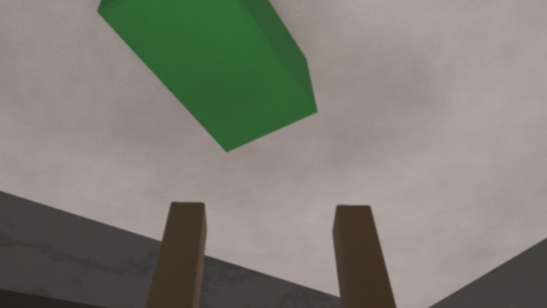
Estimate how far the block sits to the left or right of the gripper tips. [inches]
left: 0.7 in
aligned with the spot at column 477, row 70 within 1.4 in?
no
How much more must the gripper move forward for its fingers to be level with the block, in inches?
1.7 in
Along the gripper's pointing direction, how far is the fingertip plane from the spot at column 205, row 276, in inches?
3.1 in
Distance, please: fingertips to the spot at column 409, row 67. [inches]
3.8 in
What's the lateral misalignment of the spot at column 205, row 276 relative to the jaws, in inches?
left: 1.3 in
